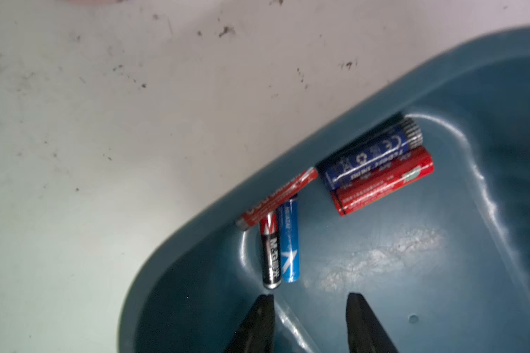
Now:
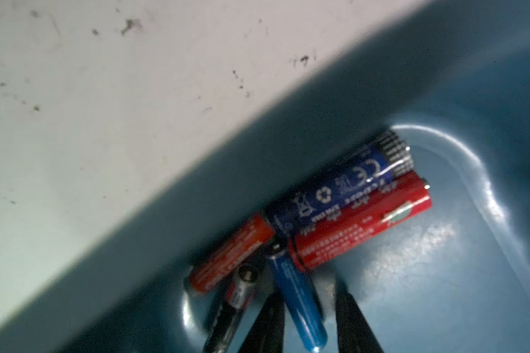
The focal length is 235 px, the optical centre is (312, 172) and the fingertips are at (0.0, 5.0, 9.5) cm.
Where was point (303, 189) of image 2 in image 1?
[347, 155]
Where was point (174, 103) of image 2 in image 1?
[250, 89]
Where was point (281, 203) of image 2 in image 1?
[331, 164]
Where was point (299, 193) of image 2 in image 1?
[343, 157]
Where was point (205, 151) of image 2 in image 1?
[270, 126]
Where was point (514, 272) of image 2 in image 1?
[486, 227]
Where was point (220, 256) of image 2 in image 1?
[275, 197]
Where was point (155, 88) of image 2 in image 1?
[238, 76]
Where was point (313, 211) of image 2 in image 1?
[353, 170]
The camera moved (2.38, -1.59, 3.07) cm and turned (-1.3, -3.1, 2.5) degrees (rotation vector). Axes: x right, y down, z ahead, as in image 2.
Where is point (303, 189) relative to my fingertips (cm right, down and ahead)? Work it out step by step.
In image 1: (347, 155)
Lens distortion: small
Corrected for the turn = (347, 155) rotated by (1.3, 3.1, -2.5) degrees = (359, 148)
Disparity in x = 359 − 303 = 56 px
Pixels from centre = 359 − 312 = 47 px
Depth = (focal length × move right − pixels from centre × move ahead) / disparity = (235 × 2.38 − 47 × 3.07) / 56 = (559.3 − 144.29) / 56 = 415.01 / 56 = 7.4 cm
Right of the camera = (x − centre x) × depth / focal length = (303 − 312) × 7.4 / 235 = -0.3 cm
Down from the camera = (y − centre y) × depth / focal length = (189 − 172) × 7.4 / 235 = 0.5 cm
Offset = (right, down, depth) − fingertips = (-0.3, 0.5, 7.4) − (0.0, 5.0, 9.5) = (-0.3, -4.5, -2.1) cm
Would closing now pinch that exact spot? no
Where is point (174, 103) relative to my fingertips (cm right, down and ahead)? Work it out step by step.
In image 1: (250, 89)
Lens distortion: small
Corrected for the turn = (250, 89) rotated by (1.3, 3.1, -2.5) degrees = (259, 87)
Disparity in x = 259 − 174 = 85 px
Pixels from centre = 259 − 312 = -53 px
Depth = (focal length × move right − pixels from centre × move ahead) / disparity = (235 × 2.38 − (-53) × 3.07) / 85 = (559.3 − (-162.71)) / 85 = 722.01 / 85 = 8.5 cm
Right of the camera ≈ -5.0 cm
Down from the camera ≈ -2.3 cm
Offset = (right, down, depth) − fingertips = (-5.0, -2.3, 8.5) − (0.0, 5.0, 9.5) = (-5.0, -7.3, -1.0) cm
Would closing now pinch that exact spot? no
